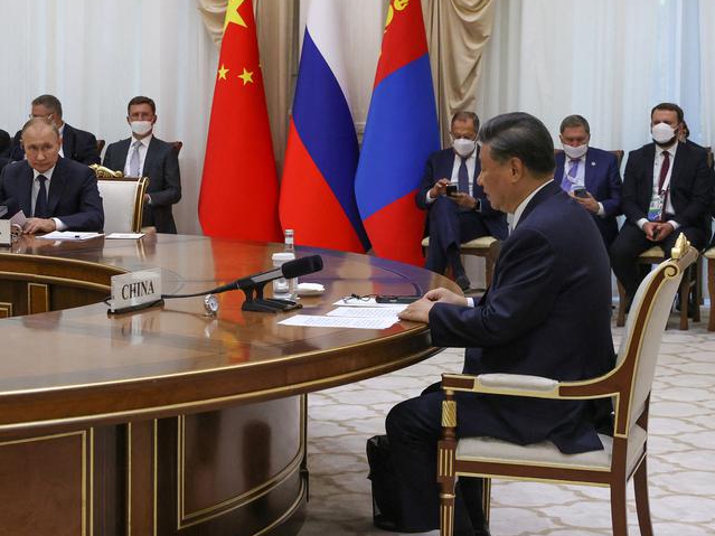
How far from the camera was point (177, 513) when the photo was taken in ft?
8.71

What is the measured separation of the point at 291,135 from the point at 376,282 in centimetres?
413

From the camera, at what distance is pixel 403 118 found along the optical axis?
7458mm

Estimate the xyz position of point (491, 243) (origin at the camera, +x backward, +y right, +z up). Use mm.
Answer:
(-7212, 838, 154)

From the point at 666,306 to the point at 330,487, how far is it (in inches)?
56.9

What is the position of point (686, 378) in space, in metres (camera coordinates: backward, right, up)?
(-5.66, 1.60, -0.54)

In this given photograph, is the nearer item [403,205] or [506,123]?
[506,123]

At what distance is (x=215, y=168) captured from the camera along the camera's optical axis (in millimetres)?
7770

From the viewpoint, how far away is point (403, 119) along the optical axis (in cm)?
746

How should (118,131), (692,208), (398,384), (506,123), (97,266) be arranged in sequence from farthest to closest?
1. (118,131)
2. (692,208)
3. (398,384)
4. (97,266)
5. (506,123)

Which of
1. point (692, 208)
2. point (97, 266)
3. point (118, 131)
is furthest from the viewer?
point (118, 131)

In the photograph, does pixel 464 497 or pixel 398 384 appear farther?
pixel 398 384

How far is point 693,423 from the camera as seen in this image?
477 centimetres

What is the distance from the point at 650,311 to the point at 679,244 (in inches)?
7.8

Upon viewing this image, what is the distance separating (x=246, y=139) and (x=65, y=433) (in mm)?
5505

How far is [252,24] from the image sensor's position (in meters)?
7.74

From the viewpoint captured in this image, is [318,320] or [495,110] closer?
[318,320]

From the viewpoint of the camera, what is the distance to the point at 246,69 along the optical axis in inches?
304

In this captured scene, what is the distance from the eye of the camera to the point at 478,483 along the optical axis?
2.98 metres

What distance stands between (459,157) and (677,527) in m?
4.27

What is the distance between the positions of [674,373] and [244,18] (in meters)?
3.75

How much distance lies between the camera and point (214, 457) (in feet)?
9.11

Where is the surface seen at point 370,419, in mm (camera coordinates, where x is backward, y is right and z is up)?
(-4723, 55, -621)
